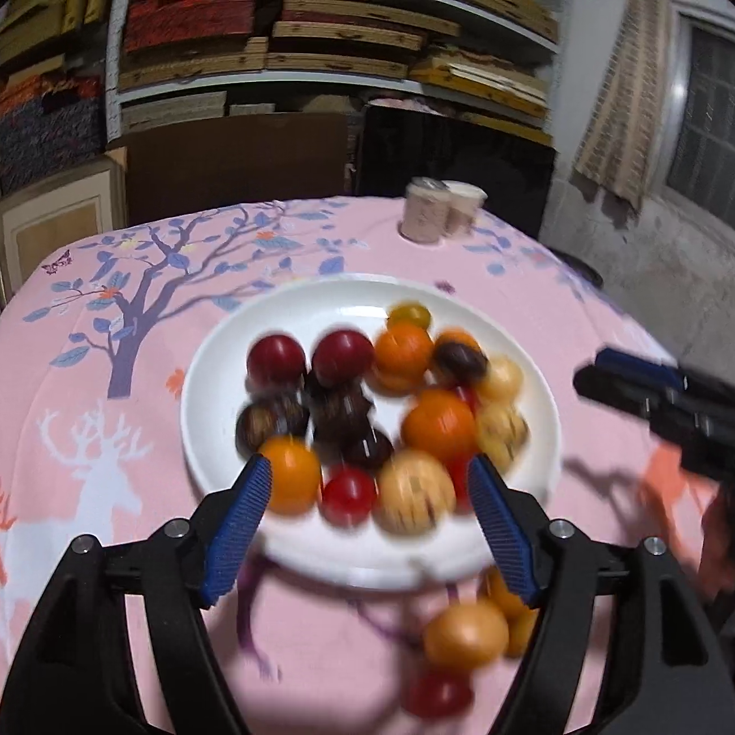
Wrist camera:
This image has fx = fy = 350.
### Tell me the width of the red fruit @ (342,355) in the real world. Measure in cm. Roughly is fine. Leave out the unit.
4

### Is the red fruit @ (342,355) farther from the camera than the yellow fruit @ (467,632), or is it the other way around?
red fruit

